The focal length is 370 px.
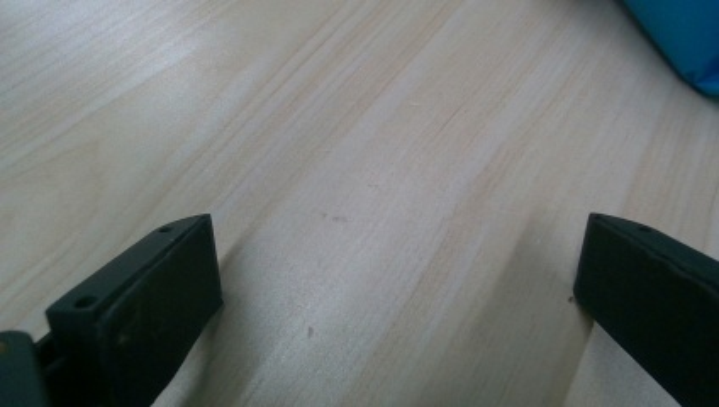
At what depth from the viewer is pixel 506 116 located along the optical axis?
4.87 inches

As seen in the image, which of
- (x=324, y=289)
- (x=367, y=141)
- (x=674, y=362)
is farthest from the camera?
(x=367, y=141)

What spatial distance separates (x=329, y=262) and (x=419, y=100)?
64mm

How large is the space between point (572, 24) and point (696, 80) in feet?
0.152

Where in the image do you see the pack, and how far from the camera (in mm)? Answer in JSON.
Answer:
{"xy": [679, 39], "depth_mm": 125}

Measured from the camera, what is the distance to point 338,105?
125 millimetres

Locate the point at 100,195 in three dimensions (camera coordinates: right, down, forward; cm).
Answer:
(-7.8, -0.2, 11.0)

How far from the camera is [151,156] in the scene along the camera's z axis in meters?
0.116

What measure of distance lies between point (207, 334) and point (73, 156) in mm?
75

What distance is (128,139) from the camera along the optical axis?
119 mm

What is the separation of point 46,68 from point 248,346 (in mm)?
128

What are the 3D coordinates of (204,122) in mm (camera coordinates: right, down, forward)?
(-52, -27, 122)

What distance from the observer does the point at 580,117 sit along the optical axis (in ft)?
0.406

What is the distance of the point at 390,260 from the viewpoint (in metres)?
0.101

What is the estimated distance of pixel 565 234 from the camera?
105 millimetres

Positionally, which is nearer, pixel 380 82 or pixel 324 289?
pixel 324 289

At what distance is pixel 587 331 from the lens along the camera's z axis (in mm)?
93

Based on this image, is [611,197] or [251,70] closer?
[611,197]
